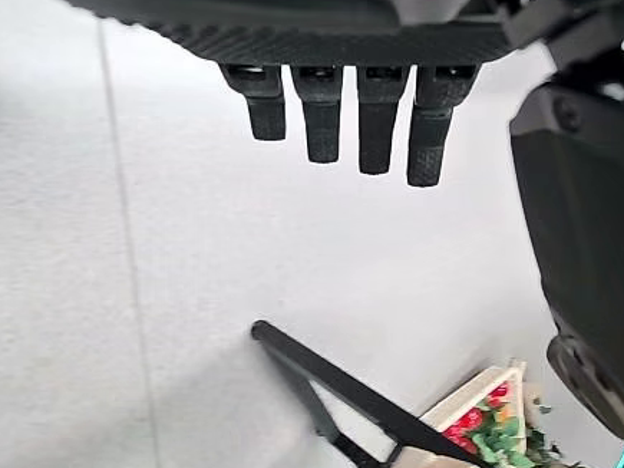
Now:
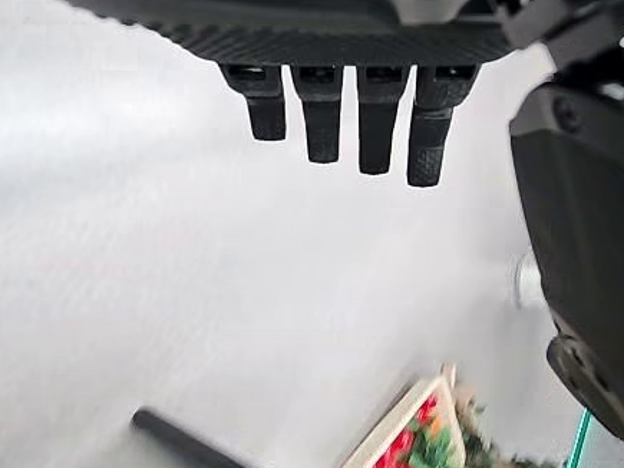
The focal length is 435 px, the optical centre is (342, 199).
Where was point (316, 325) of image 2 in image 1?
[412, 284]
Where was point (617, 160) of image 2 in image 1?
on the gripper
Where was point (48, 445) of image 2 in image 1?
[183, 332]
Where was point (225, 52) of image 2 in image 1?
on the gripper
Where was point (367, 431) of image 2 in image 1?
[436, 400]
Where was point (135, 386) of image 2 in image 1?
[258, 299]
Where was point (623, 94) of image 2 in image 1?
on the gripper
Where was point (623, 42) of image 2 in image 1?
on the gripper
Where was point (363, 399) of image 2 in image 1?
[438, 368]
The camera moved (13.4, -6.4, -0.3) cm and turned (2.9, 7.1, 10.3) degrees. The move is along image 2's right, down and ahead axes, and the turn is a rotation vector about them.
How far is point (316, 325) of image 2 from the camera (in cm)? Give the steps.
Same point in image 1: (412, 284)
Lens distortion: small
With the camera's turn undone = (412, 284) rotated by (-2.9, -7.1, -10.3) degrees = (374, 297)
Shift in x = 374 - 316 = 58 px
Pixels from centre = 374 - 342 = 32 px
Depth = (focal length · move right - pixels from centre · move ahead) / shift = (435 · 13.4 - 32 · (-0.3)) / 58 = (5829 - (-9.6)) / 58 = 5838.6 / 58 = 100.7 cm
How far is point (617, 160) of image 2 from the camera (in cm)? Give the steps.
Same point in image 1: it moves with the camera, so can't triangulate
Depth by eye ≈ 6.3 cm
